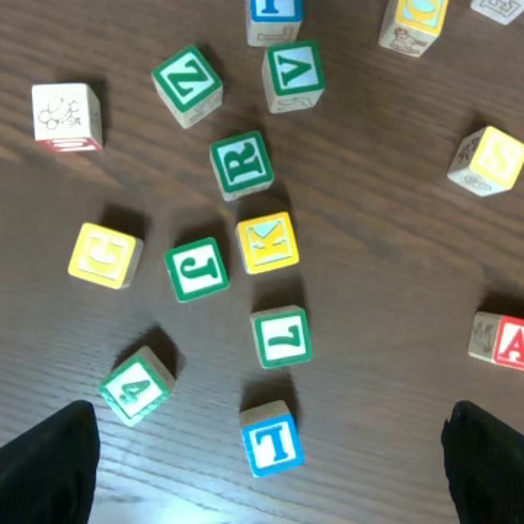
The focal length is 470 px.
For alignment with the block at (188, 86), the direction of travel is left.
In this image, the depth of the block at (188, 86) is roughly 265 mm.
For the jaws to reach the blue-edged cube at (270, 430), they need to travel 2 mm to the right, 130 mm down and 127 mm forward.
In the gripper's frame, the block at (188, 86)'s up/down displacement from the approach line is 44 mm up.
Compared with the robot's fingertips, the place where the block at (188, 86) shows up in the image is higher.
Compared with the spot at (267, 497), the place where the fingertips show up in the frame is higher.
